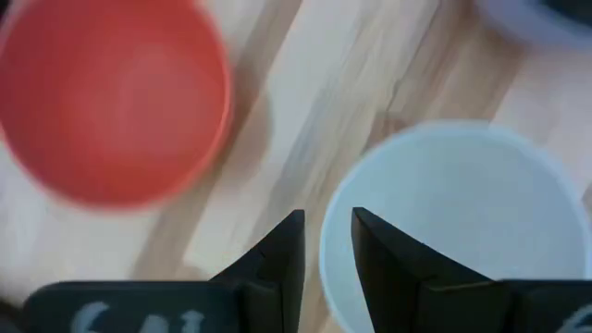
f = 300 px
Pointing the fingers straight at the red bowl @ [116, 115] calls for a shift of 157mm to the left and 15mm up.
The approach-axis offset between the TCP and the red bowl @ [116, 115] is 141mm.
The range from the camera to the white bowl @ [467, 188] is 191mm.
In the photo, the white bowl @ [467, 188] is found to the right of the gripper.
